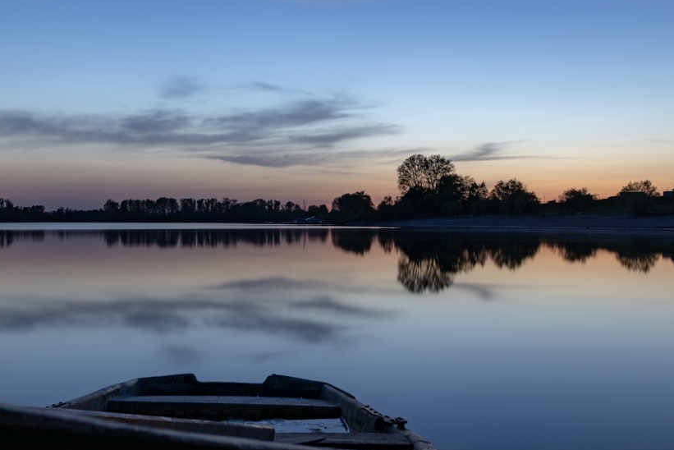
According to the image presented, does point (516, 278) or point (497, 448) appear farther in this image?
point (516, 278)

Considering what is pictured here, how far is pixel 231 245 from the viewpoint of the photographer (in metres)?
47.8

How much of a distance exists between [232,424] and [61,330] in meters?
9.77

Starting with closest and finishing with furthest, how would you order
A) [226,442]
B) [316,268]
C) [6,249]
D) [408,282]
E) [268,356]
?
1. [226,442]
2. [268,356]
3. [408,282]
4. [316,268]
5. [6,249]

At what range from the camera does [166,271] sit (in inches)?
984

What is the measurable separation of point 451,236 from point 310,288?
147 feet

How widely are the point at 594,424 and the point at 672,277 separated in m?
16.8

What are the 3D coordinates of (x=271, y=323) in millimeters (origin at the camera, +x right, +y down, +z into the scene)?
(-1371, 2055, 13468)

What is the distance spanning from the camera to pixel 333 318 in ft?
46.3

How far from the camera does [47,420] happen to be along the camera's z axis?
2206 millimetres

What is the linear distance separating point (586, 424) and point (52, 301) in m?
13.5

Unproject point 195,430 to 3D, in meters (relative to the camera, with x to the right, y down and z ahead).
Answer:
(-0.74, 1.09, 3.41)

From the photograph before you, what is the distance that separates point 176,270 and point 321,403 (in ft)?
65.3

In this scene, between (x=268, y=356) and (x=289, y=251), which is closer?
(x=268, y=356)

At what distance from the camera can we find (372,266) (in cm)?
2832

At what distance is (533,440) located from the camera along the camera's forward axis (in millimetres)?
6418

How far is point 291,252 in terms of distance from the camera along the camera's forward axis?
39450mm

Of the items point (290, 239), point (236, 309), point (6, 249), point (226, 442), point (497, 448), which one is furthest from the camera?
point (290, 239)

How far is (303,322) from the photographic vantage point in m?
13.6

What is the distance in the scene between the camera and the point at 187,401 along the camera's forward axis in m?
6.15

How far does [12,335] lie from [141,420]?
9902mm

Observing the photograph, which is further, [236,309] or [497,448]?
[236,309]

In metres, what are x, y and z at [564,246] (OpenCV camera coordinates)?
(14.60, 1.41, 40.90)
